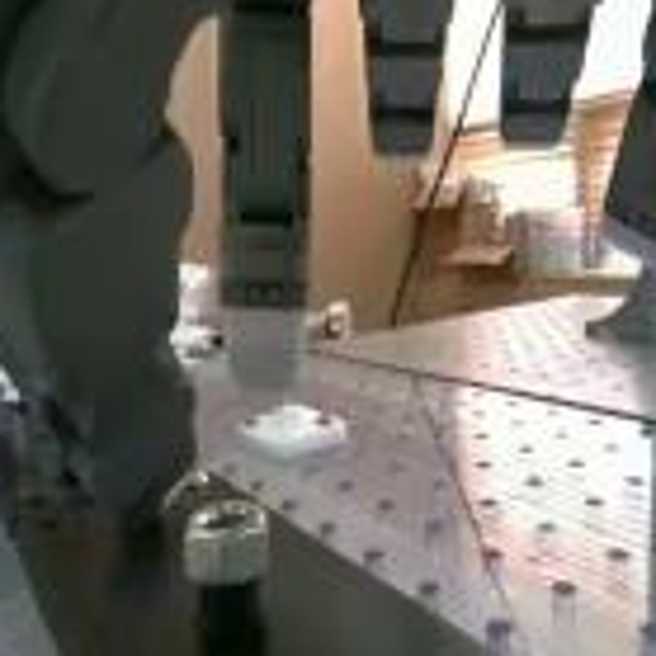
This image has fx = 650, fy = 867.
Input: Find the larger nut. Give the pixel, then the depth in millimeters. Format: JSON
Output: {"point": [228, 545], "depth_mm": 140}
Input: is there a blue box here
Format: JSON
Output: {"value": false}
